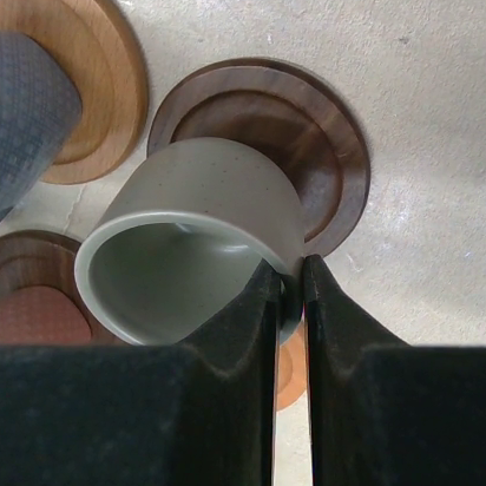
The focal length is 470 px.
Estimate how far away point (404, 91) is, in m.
0.165
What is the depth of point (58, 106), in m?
0.162
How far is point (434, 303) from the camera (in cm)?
20.6
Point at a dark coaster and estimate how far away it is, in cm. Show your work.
Position in the image: (269, 105)
Edges: (180, 83), (366, 198)
Apparent size = √((366 − 180)² + (198 − 83)²) = 219 px
Real size ≈ 8.2 cm
Depth = focal length × real size / apparent size = 470 × 8.2 / 219 = 17.6 cm
